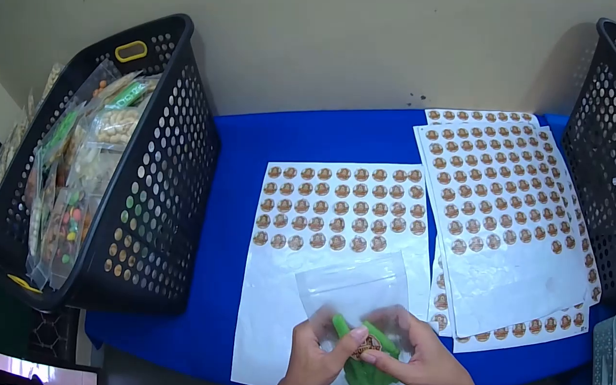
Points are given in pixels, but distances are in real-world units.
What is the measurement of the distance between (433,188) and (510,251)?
20.9 cm

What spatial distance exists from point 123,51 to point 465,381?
2.799ft

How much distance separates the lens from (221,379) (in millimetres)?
457

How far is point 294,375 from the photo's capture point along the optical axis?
256mm

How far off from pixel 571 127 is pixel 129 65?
3.479 feet

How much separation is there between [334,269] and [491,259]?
395 millimetres

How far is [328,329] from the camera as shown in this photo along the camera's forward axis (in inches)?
10.38

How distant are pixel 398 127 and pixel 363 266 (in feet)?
1.64

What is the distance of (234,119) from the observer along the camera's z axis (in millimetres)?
767

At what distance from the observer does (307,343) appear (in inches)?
10.27

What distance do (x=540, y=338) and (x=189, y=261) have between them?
700mm

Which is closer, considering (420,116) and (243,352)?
(243,352)

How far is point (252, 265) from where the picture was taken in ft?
1.86

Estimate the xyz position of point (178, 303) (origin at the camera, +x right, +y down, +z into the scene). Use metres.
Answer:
(-0.249, 0.211, 0.500)

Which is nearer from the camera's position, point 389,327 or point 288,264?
point 389,327

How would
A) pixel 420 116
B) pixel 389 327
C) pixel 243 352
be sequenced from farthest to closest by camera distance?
pixel 420 116 → pixel 243 352 → pixel 389 327

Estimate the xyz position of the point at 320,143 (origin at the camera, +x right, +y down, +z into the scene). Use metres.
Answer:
(0.028, -0.116, 0.692)

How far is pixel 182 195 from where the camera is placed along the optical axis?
0.49 meters

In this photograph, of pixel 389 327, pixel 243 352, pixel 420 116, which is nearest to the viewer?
pixel 389 327

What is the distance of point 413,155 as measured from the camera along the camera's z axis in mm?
621

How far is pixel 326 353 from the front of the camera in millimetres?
251

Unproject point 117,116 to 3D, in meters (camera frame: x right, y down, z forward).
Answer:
(-0.335, -0.124, 0.425)
